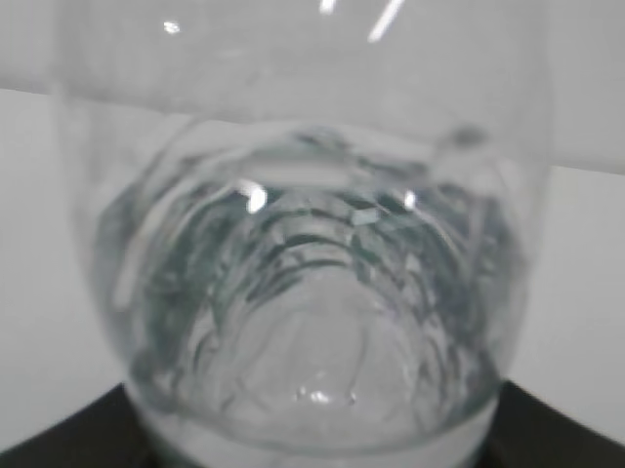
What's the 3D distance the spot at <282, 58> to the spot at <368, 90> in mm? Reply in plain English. About 70mm apart.
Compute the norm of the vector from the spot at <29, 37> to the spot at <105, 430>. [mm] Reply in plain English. Around 542mm.
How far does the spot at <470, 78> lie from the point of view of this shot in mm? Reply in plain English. The depth is 365mm.
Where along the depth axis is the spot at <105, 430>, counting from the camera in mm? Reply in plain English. Roughly 67mm.
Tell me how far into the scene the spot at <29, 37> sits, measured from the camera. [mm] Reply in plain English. 492mm or so.
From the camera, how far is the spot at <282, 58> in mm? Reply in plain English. Estimated at 363mm.
